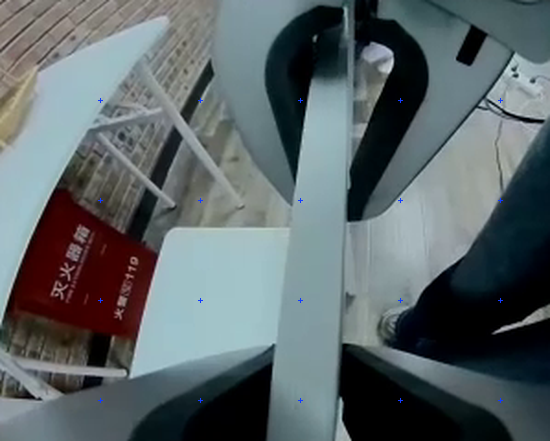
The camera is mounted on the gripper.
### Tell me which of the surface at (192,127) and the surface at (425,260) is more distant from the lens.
Comparing the surface at (192,127) with the surface at (425,260), the object at greater depth is the surface at (192,127).

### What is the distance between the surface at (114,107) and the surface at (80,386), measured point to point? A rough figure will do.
distance from the surface at (114,107) to the surface at (80,386) is roughly 1.09m

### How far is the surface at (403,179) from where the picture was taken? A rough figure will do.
The range from the camera to the surface at (403,179) is 0.11m.

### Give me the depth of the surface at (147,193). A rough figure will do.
Looking through the camera, the surface at (147,193) is about 1.24m away.

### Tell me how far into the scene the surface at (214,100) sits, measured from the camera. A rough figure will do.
The camera is separated from the surface at (214,100) by 1.56m.

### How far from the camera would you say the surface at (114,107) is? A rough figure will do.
The camera sees the surface at (114,107) at a depth of 1.04m.

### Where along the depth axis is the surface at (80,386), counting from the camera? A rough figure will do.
From the lens, the surface at (80,386) is about 0.86m away.

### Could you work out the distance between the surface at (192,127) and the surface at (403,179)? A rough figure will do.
The real-world distance between the surface at (192,127) and the surface at (403,179) is approximately 1.55m.

